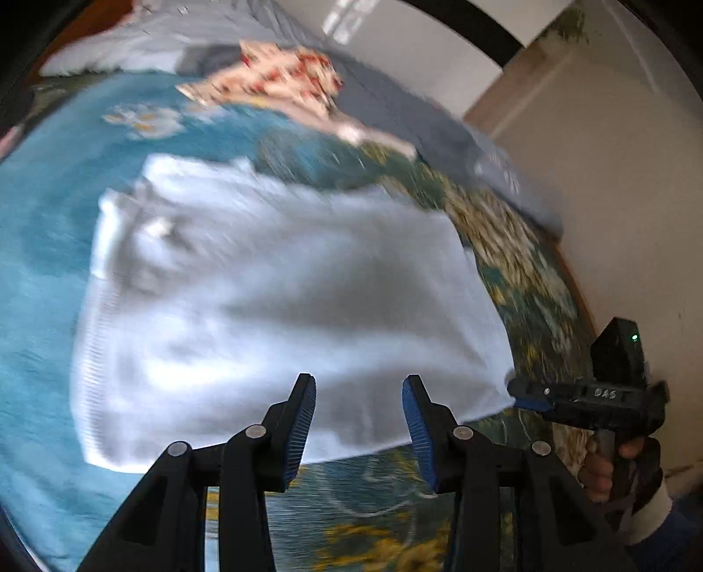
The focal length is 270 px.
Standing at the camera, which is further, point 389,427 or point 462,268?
point 462,268

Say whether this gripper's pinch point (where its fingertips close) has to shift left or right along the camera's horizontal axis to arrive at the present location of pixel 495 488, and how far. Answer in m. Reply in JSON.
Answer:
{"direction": "right", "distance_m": 0.035}

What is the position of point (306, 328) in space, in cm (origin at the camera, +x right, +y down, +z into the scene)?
(-3.4, 1.3, 17.8)

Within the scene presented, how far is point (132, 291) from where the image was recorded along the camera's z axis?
12.7 centimetres

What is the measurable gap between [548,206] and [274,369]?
1.00 meters

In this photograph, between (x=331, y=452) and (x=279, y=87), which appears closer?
(x=331, y=452)

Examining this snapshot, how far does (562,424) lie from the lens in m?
0.27

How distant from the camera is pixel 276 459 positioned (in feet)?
0.22

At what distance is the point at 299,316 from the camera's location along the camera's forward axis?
0.18 m

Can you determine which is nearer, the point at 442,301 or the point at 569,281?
the point at 442,301

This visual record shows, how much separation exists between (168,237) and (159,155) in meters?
0.14

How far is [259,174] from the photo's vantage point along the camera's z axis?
9.35 inches

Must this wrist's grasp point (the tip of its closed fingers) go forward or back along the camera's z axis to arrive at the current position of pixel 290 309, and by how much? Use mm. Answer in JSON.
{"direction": "forward", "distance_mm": 50}

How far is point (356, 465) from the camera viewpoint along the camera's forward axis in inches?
5.96

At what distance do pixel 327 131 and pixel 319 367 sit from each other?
36.9cm

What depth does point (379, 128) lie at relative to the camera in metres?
0.43

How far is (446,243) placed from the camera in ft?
1.03

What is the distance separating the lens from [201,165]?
0.21m

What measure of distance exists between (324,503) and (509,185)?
0.82 metres

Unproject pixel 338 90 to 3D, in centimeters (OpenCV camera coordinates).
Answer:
(-3.6, -43.1, 40.4)

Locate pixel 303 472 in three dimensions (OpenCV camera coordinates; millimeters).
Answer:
(-31, 96, 135)

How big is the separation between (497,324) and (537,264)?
0.36 metres

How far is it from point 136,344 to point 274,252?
121 millimetres

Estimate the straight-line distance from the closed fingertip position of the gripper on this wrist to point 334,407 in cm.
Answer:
4.2

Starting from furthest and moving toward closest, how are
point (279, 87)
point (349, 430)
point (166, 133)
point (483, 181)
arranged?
point (483, 181) > point (279, 87) > point (166, 133) > point (349, 430)

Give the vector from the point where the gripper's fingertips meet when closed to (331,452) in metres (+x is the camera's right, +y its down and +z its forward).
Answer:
(-0.015, 0.051, 0.015)

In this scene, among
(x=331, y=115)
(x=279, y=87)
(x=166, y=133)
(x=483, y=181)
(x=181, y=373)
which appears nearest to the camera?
(x=181, y=373)
